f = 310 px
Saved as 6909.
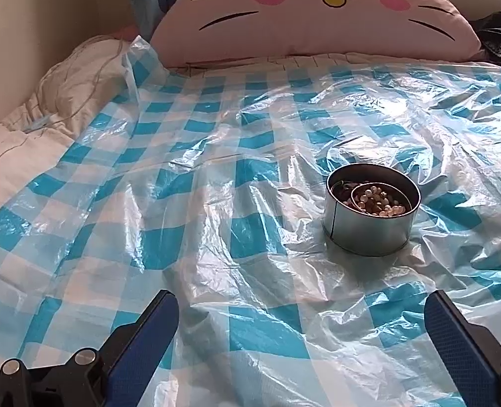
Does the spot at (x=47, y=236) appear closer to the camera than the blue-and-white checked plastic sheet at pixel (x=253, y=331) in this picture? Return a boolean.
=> false
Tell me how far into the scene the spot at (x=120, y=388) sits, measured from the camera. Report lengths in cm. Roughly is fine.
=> 7 centimeters
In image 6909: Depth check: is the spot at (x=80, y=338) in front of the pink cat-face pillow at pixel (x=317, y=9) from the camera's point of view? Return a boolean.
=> true
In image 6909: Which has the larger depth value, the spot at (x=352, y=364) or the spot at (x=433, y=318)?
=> the spot at (x=352, y=364)
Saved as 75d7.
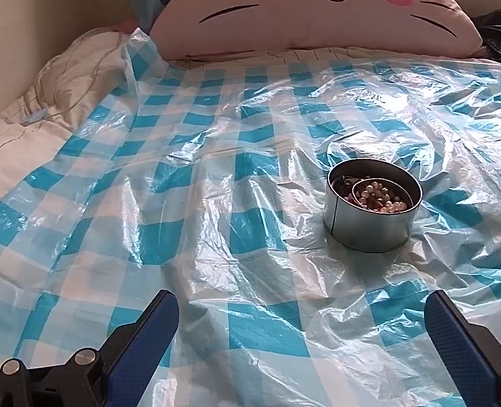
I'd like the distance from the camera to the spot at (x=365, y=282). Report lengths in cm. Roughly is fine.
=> 24 centimeters
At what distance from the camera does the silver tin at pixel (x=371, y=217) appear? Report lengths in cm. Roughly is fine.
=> 25 centimeters
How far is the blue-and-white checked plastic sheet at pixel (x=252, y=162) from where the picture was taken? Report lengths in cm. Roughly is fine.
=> 38 centimeters
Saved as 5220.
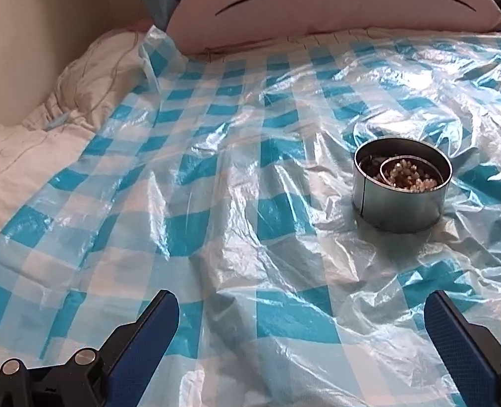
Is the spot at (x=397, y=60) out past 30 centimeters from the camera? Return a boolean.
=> true
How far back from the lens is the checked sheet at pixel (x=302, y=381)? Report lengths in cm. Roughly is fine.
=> 15 centimeters
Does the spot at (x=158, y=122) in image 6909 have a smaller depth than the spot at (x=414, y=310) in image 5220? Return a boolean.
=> false
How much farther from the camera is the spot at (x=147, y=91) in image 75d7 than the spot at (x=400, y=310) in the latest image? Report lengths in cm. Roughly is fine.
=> 48 centimeters
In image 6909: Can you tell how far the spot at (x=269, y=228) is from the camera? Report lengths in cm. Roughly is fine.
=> 31 centimeters
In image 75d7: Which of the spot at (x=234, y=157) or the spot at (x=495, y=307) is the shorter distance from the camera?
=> the spot at (x=495, y=307)
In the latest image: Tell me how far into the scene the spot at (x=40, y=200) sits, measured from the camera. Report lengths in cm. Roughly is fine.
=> 31 centimeters
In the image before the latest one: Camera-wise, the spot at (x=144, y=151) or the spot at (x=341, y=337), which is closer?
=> the spot at (x=341, y=337)
